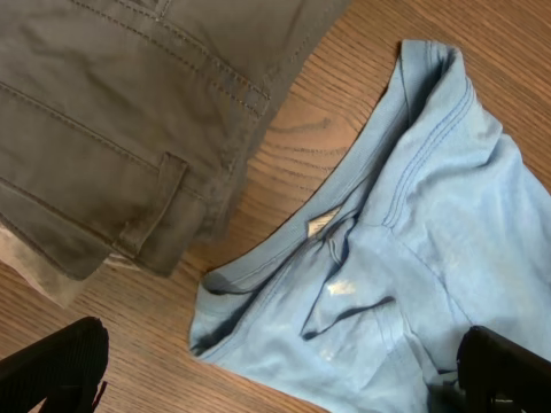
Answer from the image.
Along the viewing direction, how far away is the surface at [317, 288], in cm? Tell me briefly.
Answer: Close to 25.0 centimeters.
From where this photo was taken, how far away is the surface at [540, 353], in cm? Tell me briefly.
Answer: Roughly 25.8 centimeters.
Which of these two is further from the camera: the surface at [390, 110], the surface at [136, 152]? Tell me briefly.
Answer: It's the surface at [390, 110].
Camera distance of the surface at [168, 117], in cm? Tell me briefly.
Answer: 15.7 centimeters or so.
